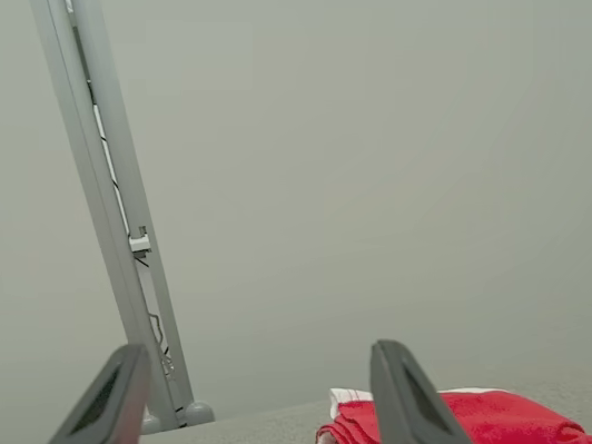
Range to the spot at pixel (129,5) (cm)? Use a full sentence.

The range from the camera to the spot at pixel (129,5) is 63.5 cm.

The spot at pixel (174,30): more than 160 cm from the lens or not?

No.

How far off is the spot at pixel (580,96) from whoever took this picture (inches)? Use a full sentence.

The z-distance from the camera to the spot at pixel (580,96) is 28.4 in.

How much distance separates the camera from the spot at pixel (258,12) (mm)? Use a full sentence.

The spot at pixel (258,12) lies at roughly 656 mm from the camera.

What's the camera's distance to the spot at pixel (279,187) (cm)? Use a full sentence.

From the viewpoint of this photo, the spot at pixel (279,187) is 70.0 cm away.

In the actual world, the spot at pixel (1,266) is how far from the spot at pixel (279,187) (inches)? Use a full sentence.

The vector from the spot at pixel (1,266) to the spot at pixel (279,187) has a length of 14.2 in.

